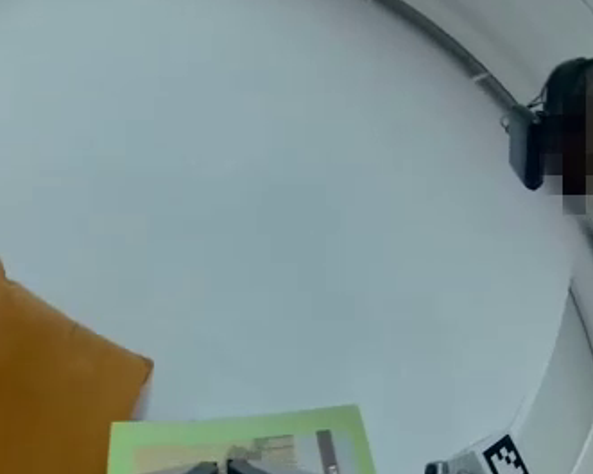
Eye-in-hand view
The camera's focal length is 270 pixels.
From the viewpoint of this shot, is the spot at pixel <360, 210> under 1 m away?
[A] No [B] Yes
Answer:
[B]
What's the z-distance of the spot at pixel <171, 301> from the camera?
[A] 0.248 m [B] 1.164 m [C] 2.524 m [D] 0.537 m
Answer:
[D]
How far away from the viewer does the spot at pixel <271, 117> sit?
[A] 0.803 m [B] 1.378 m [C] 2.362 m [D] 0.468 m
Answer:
[A]
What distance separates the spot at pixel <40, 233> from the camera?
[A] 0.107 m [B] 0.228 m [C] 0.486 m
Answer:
[C]
